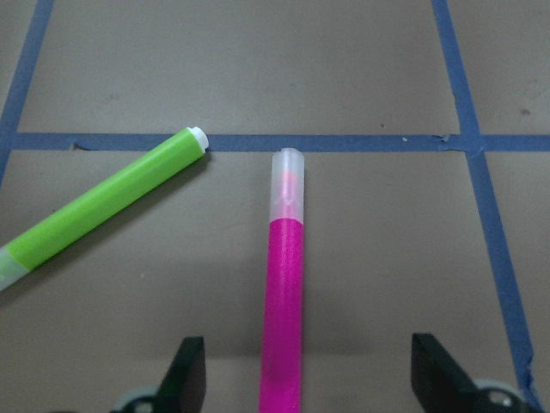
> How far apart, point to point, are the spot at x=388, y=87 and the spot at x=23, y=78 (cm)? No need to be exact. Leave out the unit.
20
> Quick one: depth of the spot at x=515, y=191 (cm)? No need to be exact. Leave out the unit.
20
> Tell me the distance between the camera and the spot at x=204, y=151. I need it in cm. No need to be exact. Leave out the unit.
20
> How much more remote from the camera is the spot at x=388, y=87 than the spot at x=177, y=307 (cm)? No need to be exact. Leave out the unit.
5
